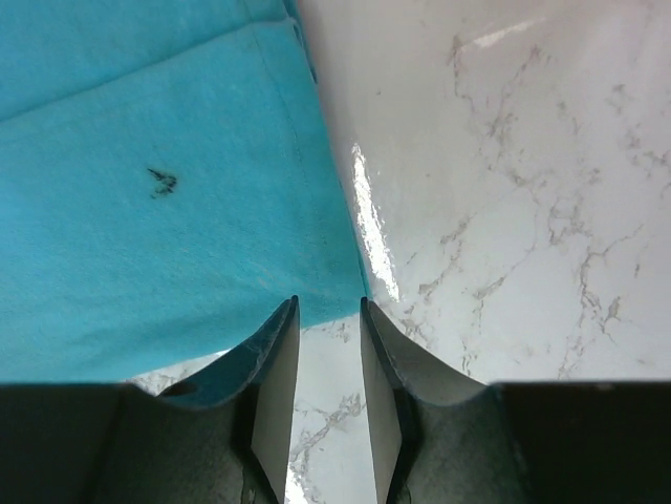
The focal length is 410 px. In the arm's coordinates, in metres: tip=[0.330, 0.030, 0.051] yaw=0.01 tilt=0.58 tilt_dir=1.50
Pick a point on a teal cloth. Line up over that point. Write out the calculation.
Teal cloth: pixel (173, 202)
Going straight down, the gripper lands at: (324, 279)
Gap right in the picture ≈ -0.061 m
Gap up in the picture ≈ 0.036 m
Picture right, in the arm's axes = (cos(yaw), sin(yaw)) = (cos(0.01), sin(0.01)) = (1.000, 0.010)
Picture up, in the arm's axes = (-sin(yaw), cos(yaw)) = (-0.010, 1.000)
Move = gap right · picture right + gap up · picture up = -0.061 · (1.000, 0.010) + 0.036 · (-0.010, 1.000) = (-0.061, 0.035) m
New position = tip + move = (0.330, 0.030) + (-0.061, 0.035) = (0.269, 0.065) m
Length of the move = √((-0.061)² + 0.035²) = 0.070 m
Lined up already (within 0.02 m)? 0.070 ≥ 0.02, so no
